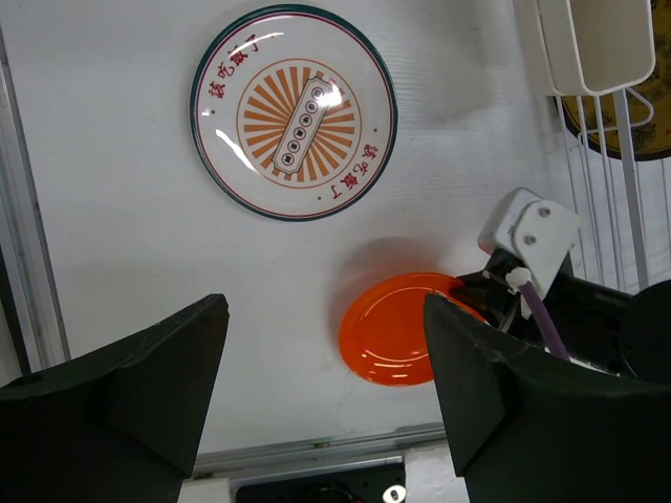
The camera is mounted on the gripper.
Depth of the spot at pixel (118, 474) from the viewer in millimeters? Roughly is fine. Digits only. 78
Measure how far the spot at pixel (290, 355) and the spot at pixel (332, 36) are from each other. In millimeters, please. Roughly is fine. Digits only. 306
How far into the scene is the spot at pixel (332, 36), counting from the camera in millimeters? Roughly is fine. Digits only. 349
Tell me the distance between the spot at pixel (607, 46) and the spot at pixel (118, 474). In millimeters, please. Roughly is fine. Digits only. 360
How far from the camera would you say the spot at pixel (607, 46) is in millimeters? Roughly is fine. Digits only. 282
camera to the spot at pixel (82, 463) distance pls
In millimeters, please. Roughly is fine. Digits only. 67
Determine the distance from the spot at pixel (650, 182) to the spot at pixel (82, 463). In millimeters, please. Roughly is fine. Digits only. 559
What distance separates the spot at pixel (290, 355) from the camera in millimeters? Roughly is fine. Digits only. 427
